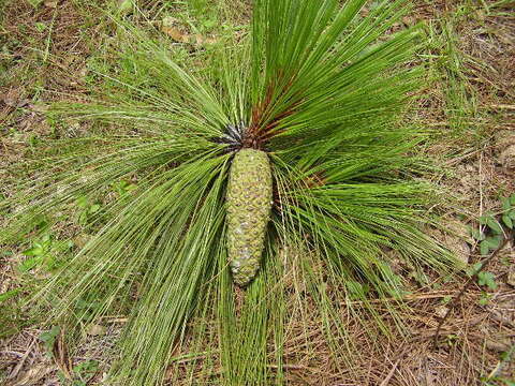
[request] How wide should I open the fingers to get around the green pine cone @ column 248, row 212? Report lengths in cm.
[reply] Best guess: 5.5 cm.
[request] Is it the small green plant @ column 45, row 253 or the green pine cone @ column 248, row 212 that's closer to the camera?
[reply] the green pine cone
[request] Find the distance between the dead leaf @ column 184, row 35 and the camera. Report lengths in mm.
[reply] Close to 1046 mm.
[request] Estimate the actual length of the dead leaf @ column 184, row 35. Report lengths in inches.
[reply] I'd put the dead leaf @ column 184, row 35 at 3.9 in.
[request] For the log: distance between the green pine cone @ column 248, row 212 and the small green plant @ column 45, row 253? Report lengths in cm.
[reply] It's about 34.8 cm.
